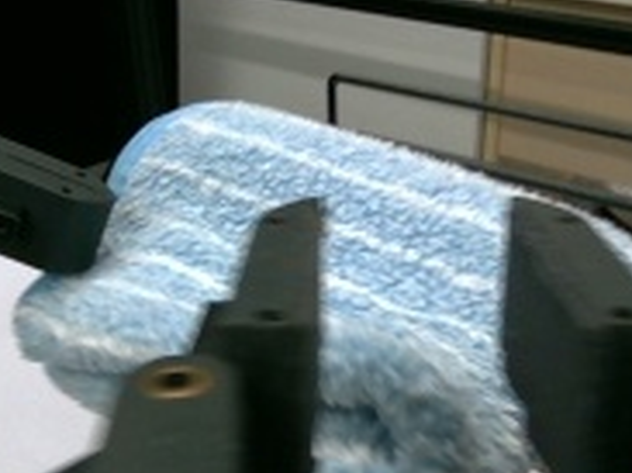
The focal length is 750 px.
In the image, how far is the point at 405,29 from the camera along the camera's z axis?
1.559 m

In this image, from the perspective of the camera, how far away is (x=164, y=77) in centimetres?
170.9

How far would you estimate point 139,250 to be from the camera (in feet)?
0.664

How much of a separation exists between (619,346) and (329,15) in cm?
167.3

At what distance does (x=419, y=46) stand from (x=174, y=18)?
0.557m

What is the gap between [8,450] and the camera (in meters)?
0.493

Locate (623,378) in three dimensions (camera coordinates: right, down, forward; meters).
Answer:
(0.031, 0.014, 0.075)

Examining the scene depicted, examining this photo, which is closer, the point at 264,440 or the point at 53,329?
the point at 264,440

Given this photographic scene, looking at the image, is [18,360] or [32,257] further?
[18,360]

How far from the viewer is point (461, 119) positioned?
1.595 m

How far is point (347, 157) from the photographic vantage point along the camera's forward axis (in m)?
0.201

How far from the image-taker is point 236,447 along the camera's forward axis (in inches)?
2.47

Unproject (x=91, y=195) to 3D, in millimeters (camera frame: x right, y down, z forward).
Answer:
(-57, -11, 194)

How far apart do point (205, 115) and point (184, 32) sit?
1.840m

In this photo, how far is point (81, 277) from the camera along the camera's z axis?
0.202 meters

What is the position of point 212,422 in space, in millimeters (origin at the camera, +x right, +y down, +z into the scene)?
(-9, 16, 64)

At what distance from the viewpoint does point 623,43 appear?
3.292 ft

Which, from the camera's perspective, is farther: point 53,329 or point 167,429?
point 53,329

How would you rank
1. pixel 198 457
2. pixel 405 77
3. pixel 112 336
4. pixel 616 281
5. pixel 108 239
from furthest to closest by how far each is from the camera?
pixel 405 77 > pixel 108 239 > pixel 112 336 > pixel 616 281 > pixel 198 457

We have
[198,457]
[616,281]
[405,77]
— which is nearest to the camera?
[198,457]

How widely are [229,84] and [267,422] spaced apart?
6.325 feet

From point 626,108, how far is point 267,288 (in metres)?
1.447

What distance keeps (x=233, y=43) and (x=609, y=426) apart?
6.185ft
